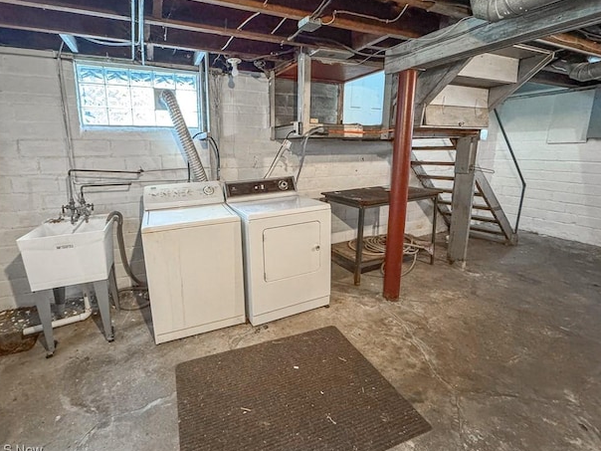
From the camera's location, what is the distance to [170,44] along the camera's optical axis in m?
2.32

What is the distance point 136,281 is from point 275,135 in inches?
73.1

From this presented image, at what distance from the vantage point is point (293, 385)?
1830 millimetres

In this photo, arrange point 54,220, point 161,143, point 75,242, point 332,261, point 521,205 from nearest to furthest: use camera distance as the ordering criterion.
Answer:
point 75,242
point 54,220
point 161,143
point 332,261
point 521,205

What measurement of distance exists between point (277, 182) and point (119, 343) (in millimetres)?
1719

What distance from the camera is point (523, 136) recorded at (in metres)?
4.88

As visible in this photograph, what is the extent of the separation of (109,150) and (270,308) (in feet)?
5.94

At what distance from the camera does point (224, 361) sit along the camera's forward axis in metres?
2.02

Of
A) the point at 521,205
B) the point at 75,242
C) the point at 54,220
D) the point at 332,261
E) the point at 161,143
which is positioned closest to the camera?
the point at 75,242

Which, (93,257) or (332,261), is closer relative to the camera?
(93,257)

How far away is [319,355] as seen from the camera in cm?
208

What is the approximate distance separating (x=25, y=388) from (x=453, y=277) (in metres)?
3.45

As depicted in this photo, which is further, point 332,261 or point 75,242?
point 332,261

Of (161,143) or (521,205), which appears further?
(521,205)

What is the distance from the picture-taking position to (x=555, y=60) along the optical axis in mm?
3150

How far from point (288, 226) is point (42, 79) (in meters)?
2.08

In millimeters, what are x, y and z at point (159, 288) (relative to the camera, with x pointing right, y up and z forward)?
(-909, -405, 2086)

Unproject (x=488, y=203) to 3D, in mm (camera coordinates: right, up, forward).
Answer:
(2324, 271, 4014)

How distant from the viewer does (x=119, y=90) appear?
267 cm

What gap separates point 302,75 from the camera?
2.58m

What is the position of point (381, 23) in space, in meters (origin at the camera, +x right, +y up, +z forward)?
(0.50, 1.25, 2.01)

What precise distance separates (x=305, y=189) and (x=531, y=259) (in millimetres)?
2790

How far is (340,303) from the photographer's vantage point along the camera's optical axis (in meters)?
2.76
